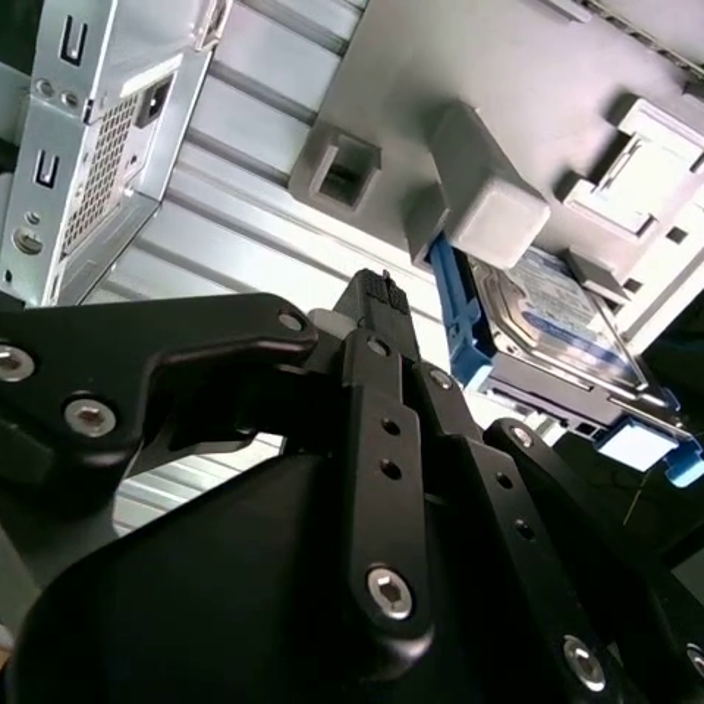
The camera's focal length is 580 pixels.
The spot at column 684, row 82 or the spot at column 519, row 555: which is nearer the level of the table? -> spot at column 684, row 82
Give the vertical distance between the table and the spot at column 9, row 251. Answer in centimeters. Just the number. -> 17.4
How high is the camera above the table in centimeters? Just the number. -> 33.7
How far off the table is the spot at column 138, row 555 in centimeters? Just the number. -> 30.0
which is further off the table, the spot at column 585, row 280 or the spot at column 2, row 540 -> spot at column 2, row 540
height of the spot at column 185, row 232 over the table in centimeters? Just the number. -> 0.0
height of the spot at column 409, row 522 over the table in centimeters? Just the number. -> 28.7
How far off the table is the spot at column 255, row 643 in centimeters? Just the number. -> 30.6
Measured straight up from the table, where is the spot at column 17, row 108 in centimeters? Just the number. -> 15.8
